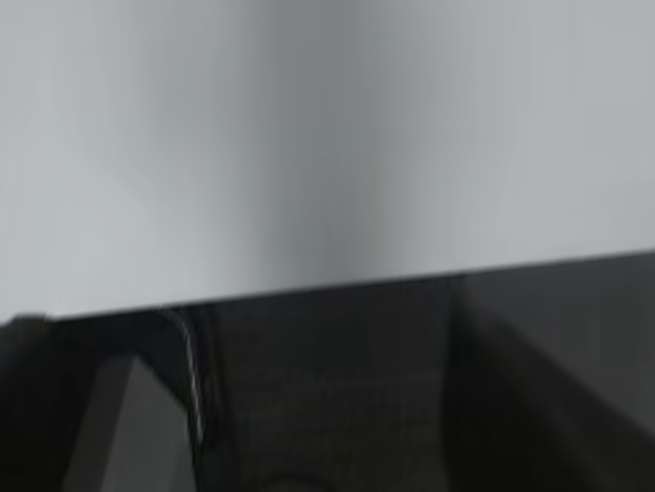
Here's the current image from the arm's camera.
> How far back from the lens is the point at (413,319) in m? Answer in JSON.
{"estimate_m": 1.116}
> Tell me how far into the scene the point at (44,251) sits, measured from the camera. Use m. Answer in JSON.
{"estimate_m": 0.297}
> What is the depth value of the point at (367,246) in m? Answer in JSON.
{"estimate_m": 0.310}
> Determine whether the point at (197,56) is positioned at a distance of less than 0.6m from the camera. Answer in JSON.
{"estimate": true}
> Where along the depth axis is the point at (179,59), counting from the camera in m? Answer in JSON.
{"estimate_m": 0.287}
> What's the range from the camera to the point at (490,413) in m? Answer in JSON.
{"estimate_m": 0.104}
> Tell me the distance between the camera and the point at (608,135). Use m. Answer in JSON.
{"estimate_m": 0.309}
